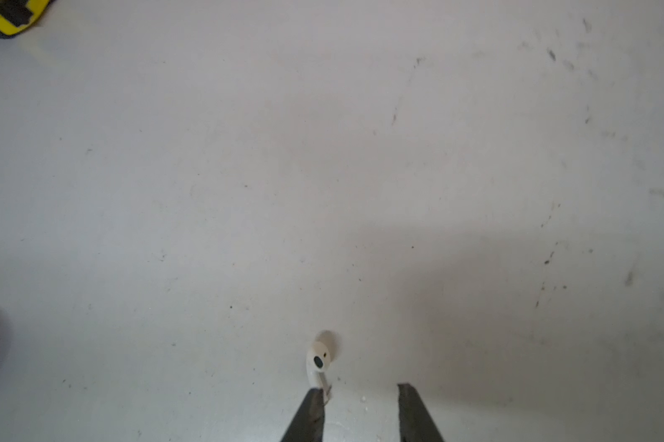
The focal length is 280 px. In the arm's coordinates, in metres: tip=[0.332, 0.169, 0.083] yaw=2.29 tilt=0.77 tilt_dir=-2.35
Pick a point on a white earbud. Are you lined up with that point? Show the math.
White earbud: at (319, 359)
Spot straight below the gripper: (367, 377)
Offset right in the image ≈ -0.030 m
Offset up in the image ≈ 0.009 m
Image right, in the arm's axes = (cos(yaw), sin(yaw)) = (cos(2.29), sin(2.29)) = (-0.659, 0.752)
Image up, in the arm's axes = (-sin(yaw), cos(yaw)) = (-0.752, -0.659)
Move = offset right · image right + offset up · image up = -0.030 · (-0.659, 0.752) + 0.009 · (-0.752, -0.659) = (0.013, -0.028) m
New position = tip + move = (0.332, 0.169) + (0.013, -0.028) = (0.345, 0.141) m
Length of the move = √(0.013² + (-0.028)²) = 0.031 m
Lined up (within 0.02 m)? 0.031 ≥ 0.02, so no
